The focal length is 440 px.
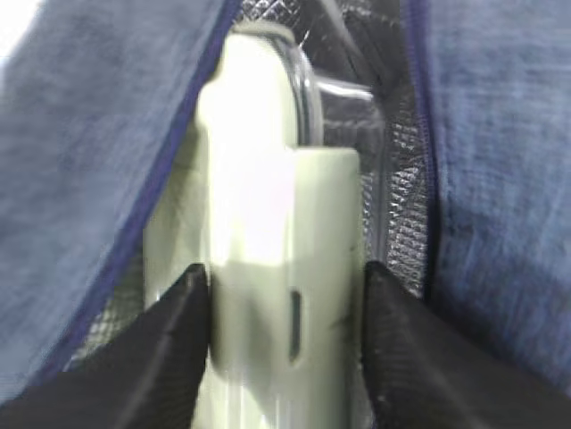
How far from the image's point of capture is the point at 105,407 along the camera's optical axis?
0.196ft

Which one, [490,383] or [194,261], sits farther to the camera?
[194,261]

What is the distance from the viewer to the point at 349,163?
0.10 metres

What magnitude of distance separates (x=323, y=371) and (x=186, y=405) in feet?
0.10

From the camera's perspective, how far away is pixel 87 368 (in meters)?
0.07

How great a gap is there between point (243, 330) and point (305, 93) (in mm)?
54

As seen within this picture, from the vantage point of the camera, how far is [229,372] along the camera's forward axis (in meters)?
0.10

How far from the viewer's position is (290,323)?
0.09m

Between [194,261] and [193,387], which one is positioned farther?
[194,261]

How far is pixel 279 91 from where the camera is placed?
0.09m

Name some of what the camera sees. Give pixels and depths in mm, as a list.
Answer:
- lunch box (268,224): 92 mm

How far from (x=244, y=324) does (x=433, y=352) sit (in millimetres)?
41

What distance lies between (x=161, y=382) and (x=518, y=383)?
5.4 cm

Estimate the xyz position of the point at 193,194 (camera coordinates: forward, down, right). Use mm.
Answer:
(120, -1, -26)

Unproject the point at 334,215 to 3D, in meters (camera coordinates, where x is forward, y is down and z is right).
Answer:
(0.093, 0.004, 0.010)

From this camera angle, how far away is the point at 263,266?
9.4 cm

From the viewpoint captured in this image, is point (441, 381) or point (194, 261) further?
point (194, 261)

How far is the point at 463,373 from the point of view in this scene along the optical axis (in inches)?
2.73
